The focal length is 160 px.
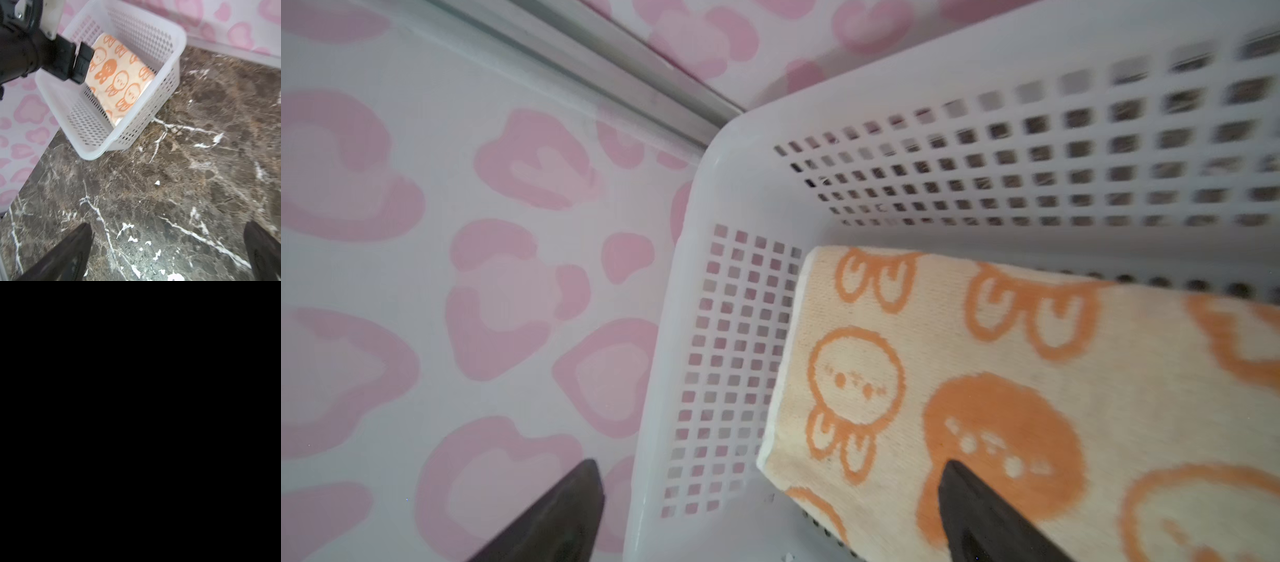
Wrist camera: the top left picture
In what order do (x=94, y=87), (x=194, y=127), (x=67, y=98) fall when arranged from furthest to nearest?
(x=67, y=98) → (x=94, y=87) → (x=194, y=127)

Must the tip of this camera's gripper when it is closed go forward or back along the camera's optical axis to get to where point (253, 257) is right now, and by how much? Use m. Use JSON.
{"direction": "back", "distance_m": 0.019}

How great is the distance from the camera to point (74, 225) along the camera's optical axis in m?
0.398

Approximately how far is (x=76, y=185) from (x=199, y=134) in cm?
32.5

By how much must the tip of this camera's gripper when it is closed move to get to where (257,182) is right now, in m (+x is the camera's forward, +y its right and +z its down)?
(0.129, 0.170, 0.012)

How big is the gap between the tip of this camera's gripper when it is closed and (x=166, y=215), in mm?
212

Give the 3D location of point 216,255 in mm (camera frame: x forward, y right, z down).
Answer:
(228, 119, 168)

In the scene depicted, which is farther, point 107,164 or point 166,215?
point 107,164

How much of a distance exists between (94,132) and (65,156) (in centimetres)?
17.1

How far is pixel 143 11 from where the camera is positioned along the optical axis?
313 mm

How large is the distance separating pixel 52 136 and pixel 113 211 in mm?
388

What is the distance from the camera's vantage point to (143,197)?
1.055 feet

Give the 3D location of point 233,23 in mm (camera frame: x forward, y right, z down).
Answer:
(279, 181, -214)

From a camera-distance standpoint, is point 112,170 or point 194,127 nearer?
point 194,127

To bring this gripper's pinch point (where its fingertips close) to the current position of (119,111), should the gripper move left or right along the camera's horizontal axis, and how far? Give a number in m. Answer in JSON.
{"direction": "left", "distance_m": 0.054}

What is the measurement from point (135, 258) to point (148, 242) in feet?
0.127

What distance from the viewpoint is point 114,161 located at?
1.265ft

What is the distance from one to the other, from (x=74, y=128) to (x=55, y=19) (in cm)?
16.6

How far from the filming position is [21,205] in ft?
1.716

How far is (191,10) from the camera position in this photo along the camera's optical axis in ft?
1.064

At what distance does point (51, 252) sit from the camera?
0.255 feet

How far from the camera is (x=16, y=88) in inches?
19.33

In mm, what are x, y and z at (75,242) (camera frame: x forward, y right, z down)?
(85, -31, 48)

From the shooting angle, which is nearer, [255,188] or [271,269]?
[271,269]

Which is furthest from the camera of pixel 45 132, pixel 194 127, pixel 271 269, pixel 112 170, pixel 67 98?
pixel 45 132

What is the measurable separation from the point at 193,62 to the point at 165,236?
0.344 m

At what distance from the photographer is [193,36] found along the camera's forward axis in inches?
14.98
